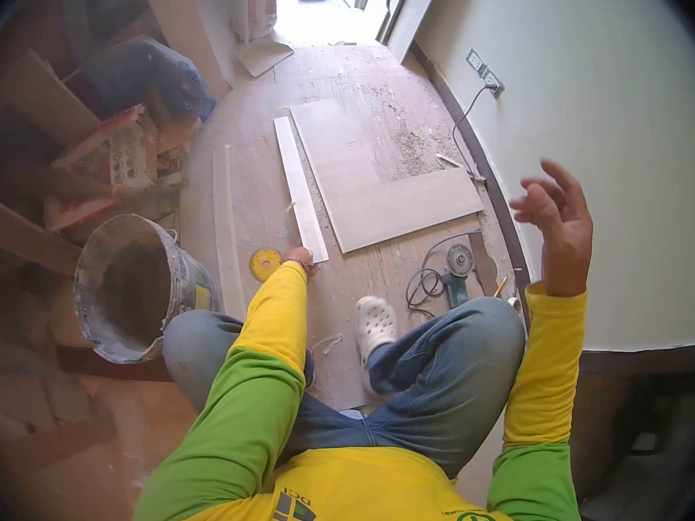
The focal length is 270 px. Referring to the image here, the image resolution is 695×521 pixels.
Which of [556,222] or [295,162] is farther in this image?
[295,162]

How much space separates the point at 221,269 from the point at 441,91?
1.211m

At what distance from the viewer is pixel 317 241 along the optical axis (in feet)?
2.196

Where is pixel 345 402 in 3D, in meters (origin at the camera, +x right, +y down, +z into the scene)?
(-0.004, 0.403, 0.701)

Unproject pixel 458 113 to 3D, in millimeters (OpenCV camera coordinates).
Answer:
(484, -634, 986)

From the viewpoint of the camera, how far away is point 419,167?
3.003 ft

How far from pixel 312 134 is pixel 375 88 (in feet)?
1.308

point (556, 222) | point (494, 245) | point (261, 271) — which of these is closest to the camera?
point (556, 222)

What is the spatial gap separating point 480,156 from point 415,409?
3.128 feet

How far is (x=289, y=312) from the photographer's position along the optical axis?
15.08 inches

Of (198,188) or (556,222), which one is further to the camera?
(198,188)

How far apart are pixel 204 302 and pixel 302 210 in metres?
0.347

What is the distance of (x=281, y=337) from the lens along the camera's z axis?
1.100ft

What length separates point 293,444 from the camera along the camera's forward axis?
1.026ft

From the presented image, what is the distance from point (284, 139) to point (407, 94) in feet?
1.949

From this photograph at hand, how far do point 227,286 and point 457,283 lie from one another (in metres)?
0.672

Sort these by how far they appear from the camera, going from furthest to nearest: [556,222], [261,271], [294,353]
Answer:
[261,271] > [294,353] > [556,222]

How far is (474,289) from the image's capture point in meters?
0.832

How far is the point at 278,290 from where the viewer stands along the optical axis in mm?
435

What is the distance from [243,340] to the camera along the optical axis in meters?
0.316

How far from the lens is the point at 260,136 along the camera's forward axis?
862 millimetres

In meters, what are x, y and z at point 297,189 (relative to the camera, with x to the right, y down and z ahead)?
(-0.138, -0.198, 0.732)
